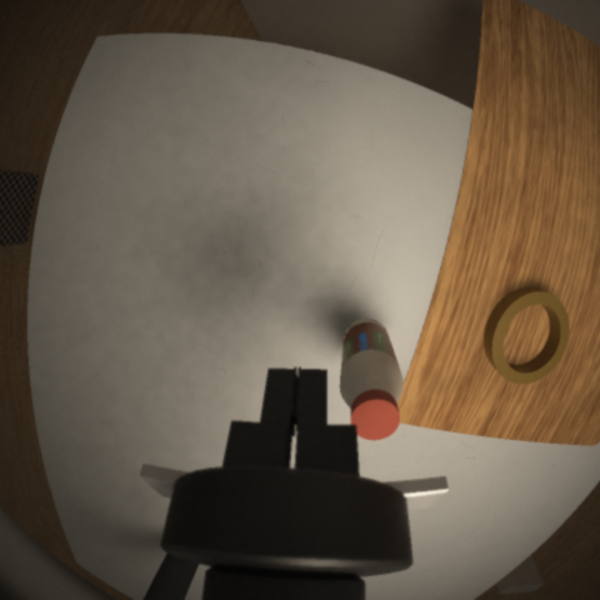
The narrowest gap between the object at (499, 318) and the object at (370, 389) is 0.105 m.
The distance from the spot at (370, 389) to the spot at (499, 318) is 0.176 m.
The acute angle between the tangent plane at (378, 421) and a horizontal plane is 0 deg.
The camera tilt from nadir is 15 deg.
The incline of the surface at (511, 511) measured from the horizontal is 0 deg.
